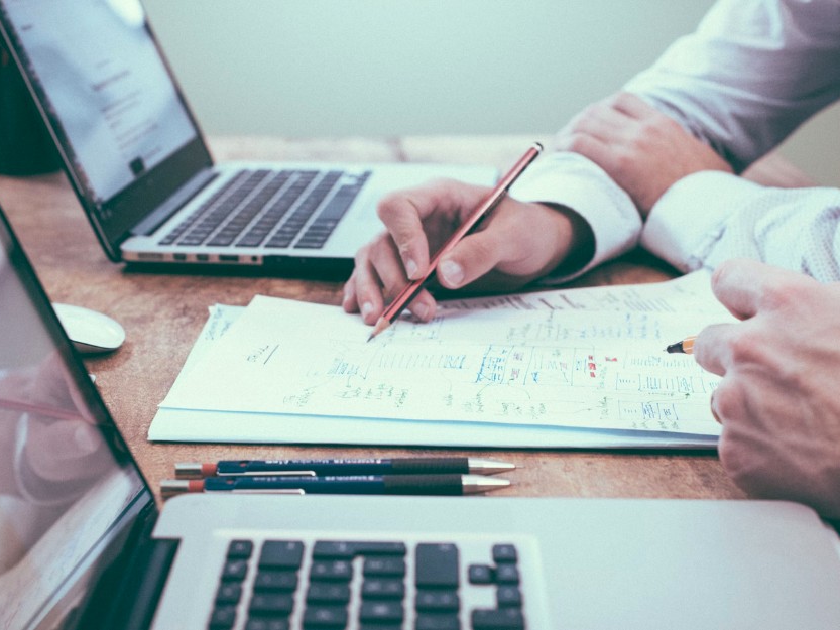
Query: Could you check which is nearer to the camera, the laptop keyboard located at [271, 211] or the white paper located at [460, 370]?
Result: the white paper
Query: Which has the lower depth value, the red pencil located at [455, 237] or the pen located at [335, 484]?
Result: the pen
